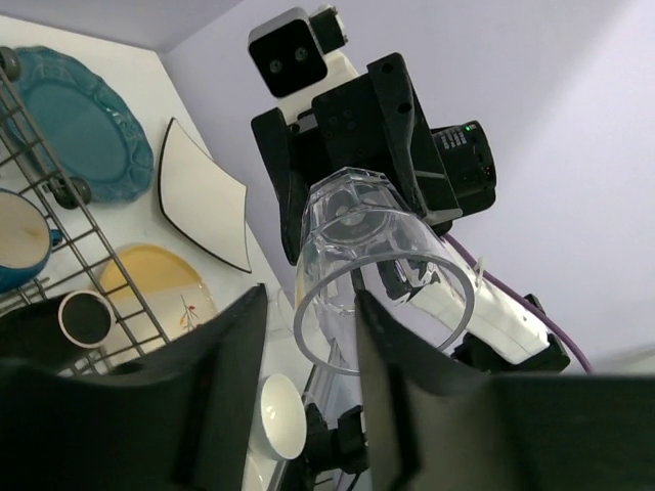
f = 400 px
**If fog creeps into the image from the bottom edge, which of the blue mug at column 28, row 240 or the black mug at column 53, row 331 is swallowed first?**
the black mug

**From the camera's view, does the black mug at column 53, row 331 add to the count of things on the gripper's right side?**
no

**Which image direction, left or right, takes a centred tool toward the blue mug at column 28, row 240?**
left

